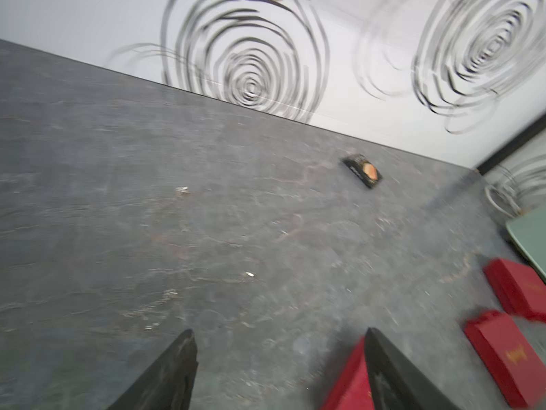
1. quick check: the red box @ (513, 363) left or right of the tool tip
right
2. Still short of the red box @ (513, 363) after the jaws advance 2.1 inches straight ahead? Write 1 for yes and 0 for no.
1
